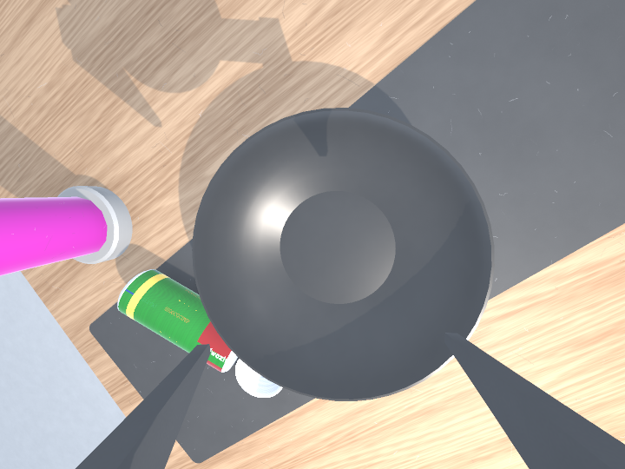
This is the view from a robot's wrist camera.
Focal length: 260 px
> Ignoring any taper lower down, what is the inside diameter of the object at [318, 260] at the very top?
233 millimetres
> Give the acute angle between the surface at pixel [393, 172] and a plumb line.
53 degrees
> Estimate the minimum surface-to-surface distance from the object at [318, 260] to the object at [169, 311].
13 millimetres
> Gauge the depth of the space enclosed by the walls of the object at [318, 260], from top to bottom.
67 millimetres
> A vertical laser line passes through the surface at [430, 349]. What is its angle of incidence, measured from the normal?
73 degrees
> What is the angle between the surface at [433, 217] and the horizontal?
41 degrees
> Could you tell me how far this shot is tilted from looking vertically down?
13 degrees
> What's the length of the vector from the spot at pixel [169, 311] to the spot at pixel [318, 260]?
158 millimetres
